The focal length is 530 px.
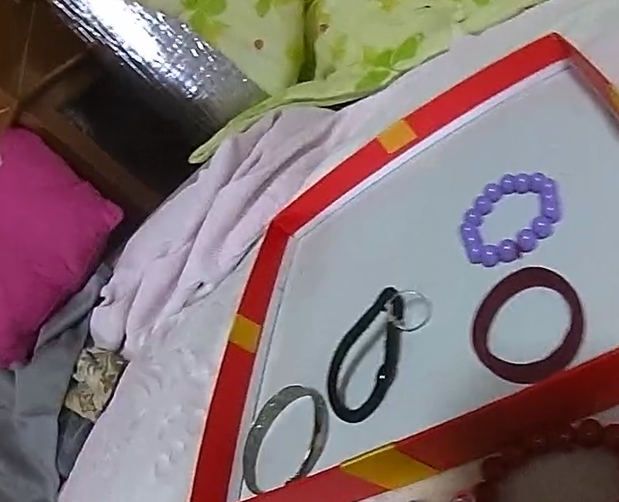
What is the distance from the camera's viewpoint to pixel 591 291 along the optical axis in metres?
0.177

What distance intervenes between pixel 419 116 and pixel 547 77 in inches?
3.71

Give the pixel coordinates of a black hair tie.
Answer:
[367, 359]

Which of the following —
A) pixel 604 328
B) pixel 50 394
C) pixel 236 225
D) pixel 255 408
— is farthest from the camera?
pixel 50 394

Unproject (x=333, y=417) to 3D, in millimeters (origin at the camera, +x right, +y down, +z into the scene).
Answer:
(10, 80, 244)

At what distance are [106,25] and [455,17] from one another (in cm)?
77.2

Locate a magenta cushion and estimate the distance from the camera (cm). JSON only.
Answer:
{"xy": [32, 239], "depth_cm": 85.2}

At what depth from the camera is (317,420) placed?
0.240 metres

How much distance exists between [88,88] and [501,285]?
1.093 m

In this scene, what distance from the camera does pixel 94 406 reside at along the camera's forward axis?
0.713m

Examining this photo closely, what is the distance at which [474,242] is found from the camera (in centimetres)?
24.3

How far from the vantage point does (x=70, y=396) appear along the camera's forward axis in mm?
728

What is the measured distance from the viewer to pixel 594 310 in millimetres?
170

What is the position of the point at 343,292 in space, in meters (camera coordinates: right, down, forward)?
(0.021, 0.025, 0.318)

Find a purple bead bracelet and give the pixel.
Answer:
(512,218)

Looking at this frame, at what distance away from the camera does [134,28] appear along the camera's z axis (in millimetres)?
1025

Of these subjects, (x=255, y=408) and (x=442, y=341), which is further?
(x=255, y=408)

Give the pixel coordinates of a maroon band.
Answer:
(528, 324)

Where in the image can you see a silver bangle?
[286,437]

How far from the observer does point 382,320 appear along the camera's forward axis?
0.263 m

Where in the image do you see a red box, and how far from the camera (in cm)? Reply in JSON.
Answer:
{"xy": [576, 405], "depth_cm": 14.1}

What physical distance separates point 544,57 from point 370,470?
29.0cm

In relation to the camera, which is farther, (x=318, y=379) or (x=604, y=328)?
(x=318, y=379)
